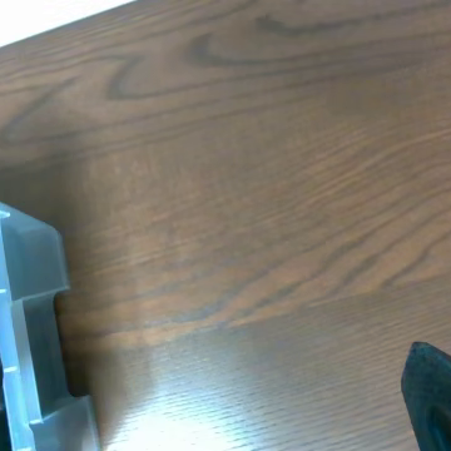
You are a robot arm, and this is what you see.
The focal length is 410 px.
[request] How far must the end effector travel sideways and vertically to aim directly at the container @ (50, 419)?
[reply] 109 millimeters left; 176 millimeters down
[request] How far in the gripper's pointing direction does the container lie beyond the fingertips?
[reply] approx. 132 millimeters
